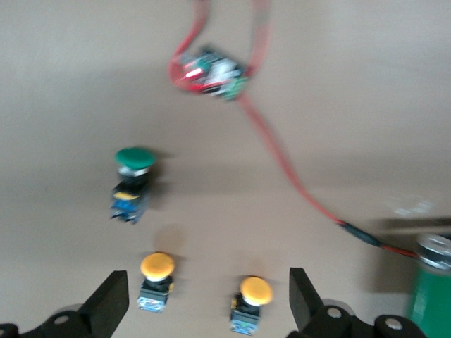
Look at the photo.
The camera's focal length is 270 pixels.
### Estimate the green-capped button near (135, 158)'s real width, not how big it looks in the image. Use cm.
Approximately 4.0 centimeters.

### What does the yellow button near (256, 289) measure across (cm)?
Approximately 4.0 centimeters.

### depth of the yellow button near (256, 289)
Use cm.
Approximately 34.6 centimeters.

